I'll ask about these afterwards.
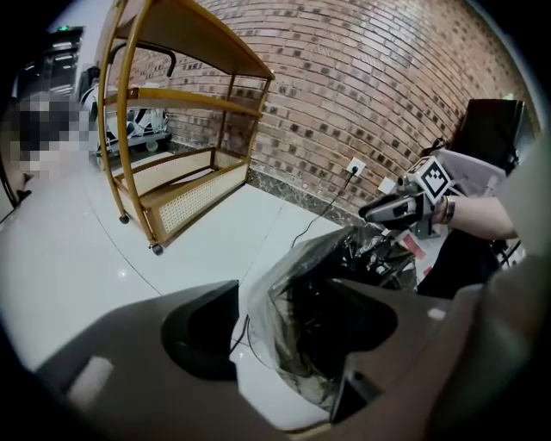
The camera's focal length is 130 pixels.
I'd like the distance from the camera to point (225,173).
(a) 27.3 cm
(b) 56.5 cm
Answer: (b)
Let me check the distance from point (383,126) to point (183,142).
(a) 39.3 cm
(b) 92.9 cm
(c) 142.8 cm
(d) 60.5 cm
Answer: (c)
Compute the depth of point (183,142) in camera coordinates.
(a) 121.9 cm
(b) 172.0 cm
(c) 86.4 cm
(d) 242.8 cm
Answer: (c)
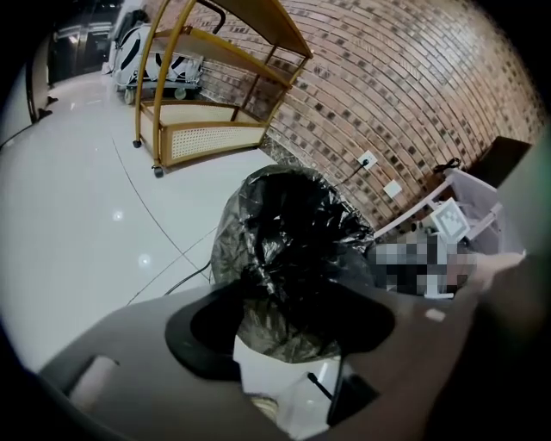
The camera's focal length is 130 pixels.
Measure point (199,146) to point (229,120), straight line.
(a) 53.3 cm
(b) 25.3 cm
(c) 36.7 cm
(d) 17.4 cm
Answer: (a)
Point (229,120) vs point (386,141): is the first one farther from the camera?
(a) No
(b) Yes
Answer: (b)
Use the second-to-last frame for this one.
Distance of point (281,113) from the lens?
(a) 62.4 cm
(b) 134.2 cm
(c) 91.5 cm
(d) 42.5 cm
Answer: (a)
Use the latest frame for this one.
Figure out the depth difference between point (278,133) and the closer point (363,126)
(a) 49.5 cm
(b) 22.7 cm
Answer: (b)
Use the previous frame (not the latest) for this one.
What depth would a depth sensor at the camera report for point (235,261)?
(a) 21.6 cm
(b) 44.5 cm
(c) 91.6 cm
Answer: (b)
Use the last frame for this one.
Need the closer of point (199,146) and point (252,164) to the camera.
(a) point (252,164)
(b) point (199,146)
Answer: (b)
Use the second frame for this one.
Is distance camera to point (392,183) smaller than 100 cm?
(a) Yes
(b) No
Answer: (a)
